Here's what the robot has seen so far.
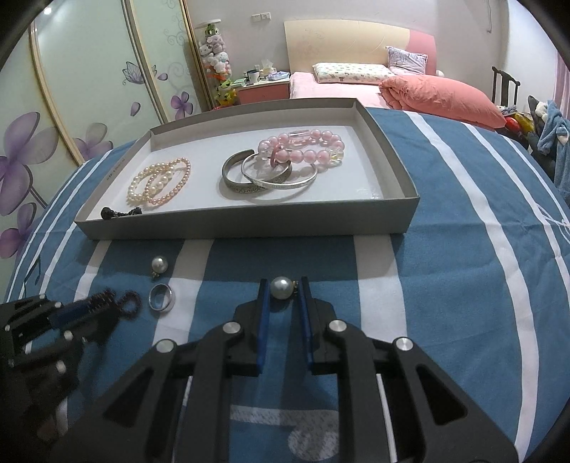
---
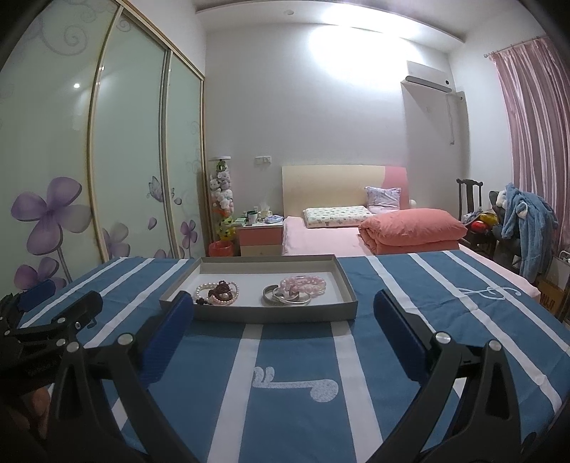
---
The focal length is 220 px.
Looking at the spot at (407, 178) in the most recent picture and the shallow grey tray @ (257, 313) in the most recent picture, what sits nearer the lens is the shallow grey tray @ (257, 313) in the most recent picture.
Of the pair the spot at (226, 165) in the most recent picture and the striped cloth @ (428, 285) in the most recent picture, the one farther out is the spot at (226, 165) in the most recent picture.
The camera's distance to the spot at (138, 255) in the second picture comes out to 1200 millimeters.
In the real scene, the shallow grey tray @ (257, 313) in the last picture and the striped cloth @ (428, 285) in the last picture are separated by 346 millimeters, point to point.
